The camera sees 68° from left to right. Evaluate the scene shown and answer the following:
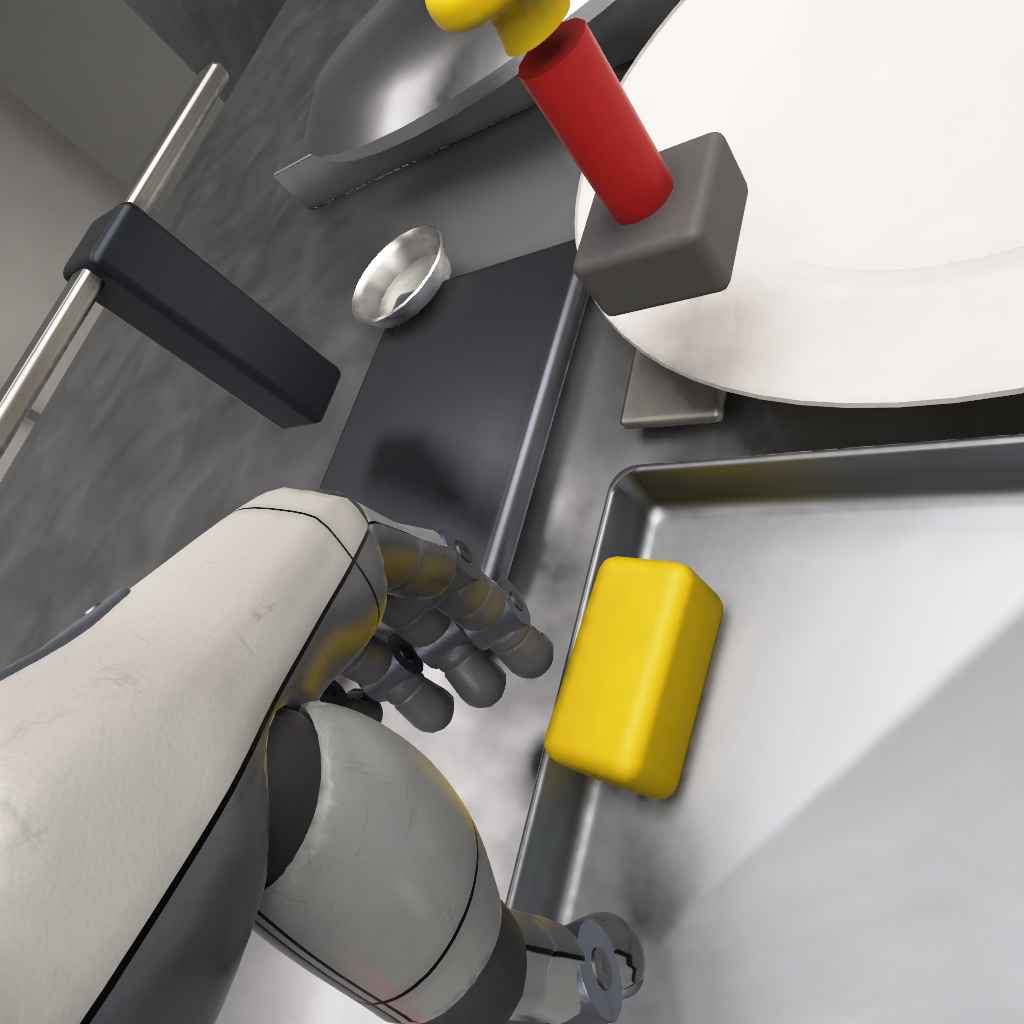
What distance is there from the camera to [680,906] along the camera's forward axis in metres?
0.18

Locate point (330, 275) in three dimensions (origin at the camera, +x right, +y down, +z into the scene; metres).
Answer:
(-0.114, -0.148, 0.473)

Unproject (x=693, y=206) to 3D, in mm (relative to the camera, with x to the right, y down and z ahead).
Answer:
(40, -67, 165)

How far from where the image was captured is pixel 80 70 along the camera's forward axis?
1.90 metres

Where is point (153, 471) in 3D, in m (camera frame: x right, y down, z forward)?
(-0.234, -0.026, 0.491)

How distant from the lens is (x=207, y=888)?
73mm

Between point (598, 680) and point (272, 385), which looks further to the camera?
point (272, 385)

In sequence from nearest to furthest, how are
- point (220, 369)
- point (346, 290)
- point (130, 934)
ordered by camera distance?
point (130, 934) < point (220, 369) < point (346, 290)

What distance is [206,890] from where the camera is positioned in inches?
2.87

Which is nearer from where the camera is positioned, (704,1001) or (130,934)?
(130,934)

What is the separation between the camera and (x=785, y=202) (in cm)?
23.9

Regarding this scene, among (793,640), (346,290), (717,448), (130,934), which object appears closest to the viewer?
(130,934)

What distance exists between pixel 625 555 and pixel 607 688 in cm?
5.3

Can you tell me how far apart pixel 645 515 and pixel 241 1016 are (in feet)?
0.68

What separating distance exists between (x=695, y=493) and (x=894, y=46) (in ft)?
0.53

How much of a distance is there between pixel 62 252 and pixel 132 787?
2793 mm

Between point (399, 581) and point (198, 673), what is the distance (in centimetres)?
7.5

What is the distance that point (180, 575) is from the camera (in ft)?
0.35

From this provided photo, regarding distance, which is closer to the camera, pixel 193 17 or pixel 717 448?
pixel 717 448

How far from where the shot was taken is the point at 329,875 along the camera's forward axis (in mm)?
90

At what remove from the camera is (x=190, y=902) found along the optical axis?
0.07 meters

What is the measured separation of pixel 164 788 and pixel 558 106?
0.14 metres

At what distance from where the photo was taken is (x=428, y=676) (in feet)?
0.86
